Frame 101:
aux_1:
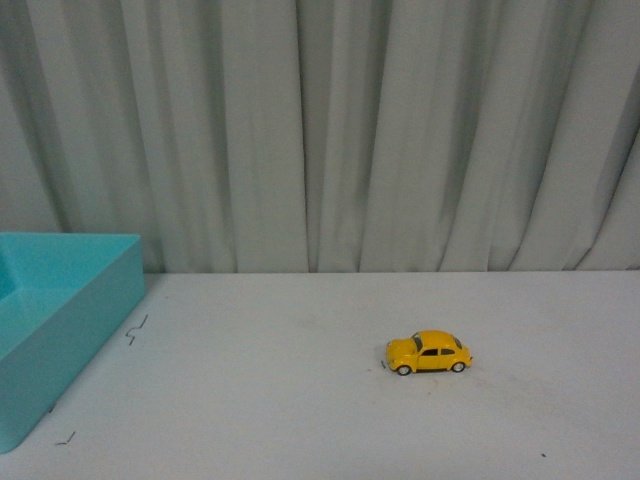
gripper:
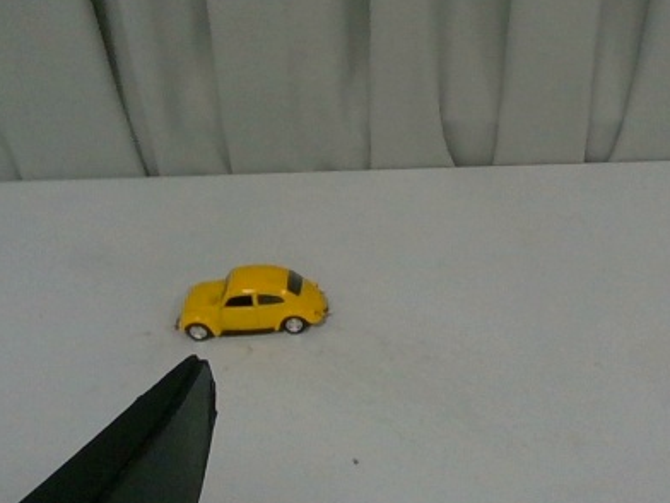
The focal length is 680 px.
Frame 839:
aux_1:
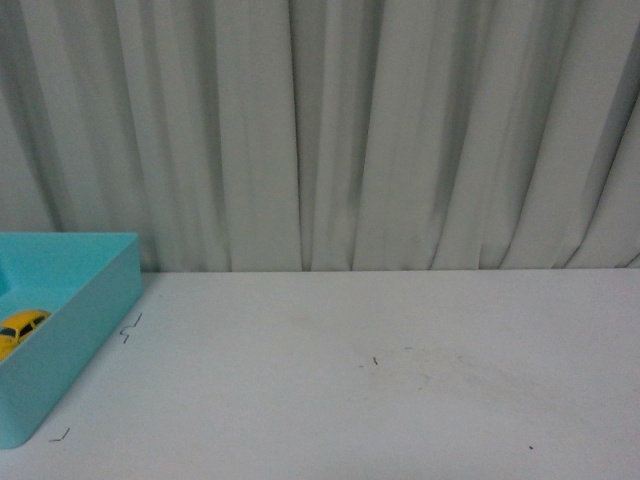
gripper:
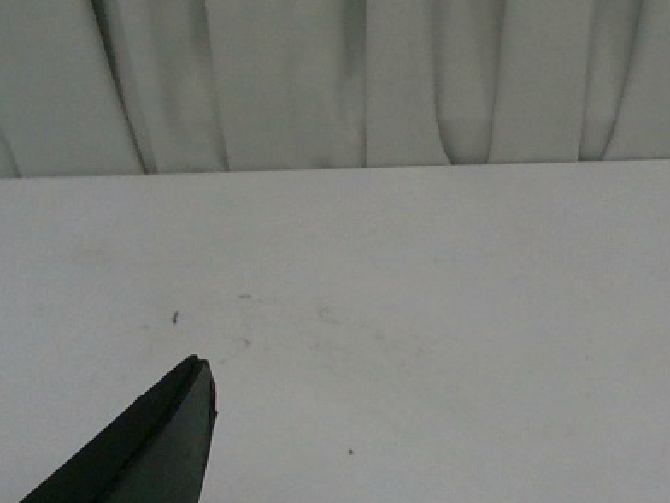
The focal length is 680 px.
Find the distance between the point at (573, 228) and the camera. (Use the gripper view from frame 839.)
About 0.609 m
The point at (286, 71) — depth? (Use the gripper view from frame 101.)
About 0.608 m
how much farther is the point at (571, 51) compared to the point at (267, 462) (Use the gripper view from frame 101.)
About 0.164 m
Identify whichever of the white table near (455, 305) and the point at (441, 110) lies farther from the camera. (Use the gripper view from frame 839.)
The point at (441, 110)
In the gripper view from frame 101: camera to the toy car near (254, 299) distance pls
About 0.475 m
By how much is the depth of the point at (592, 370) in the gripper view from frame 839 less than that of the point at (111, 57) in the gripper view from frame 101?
0.175 m
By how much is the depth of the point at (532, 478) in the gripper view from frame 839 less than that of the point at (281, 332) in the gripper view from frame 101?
0.119 m
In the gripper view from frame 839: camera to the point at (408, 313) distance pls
About 0.517 m
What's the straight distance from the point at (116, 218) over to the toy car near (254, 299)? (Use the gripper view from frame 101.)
About 0.260 m
